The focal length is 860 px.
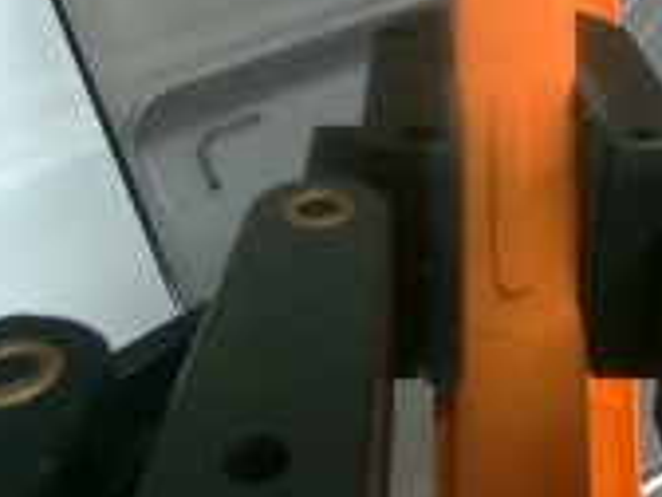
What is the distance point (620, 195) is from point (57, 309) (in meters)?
0.198

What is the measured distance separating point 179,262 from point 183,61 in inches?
2.55

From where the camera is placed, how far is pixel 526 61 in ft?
0.299

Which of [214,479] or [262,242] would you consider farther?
[262,242]

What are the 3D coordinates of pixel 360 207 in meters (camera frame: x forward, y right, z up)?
(0.080, 0.003, 0.004)

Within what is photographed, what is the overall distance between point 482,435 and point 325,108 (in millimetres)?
196

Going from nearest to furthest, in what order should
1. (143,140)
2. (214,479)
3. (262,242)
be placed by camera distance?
(214,479)
(262,242)
(143,140)

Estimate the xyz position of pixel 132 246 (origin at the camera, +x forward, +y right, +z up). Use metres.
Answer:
(0.256, -0.056, 0.001)

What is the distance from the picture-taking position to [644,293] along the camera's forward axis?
84 mm

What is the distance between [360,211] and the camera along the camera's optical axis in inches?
3.14

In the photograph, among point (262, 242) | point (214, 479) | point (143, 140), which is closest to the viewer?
point (214, 479)

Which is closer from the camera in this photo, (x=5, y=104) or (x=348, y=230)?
(x=348, y=230)

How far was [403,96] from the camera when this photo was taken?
93 mm

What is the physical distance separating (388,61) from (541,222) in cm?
2.8

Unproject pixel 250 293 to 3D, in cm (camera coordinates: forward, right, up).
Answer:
(7.0, -0.6, -0.3)

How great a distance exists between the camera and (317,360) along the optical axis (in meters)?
0.063

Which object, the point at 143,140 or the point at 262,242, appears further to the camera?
the point at 143,140

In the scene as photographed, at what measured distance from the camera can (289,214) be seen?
0.081 meters

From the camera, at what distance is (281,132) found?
26.7cm

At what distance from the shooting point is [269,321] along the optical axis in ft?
0.220

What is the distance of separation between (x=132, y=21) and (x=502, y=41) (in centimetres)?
20.6

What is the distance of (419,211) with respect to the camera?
85 millimetres
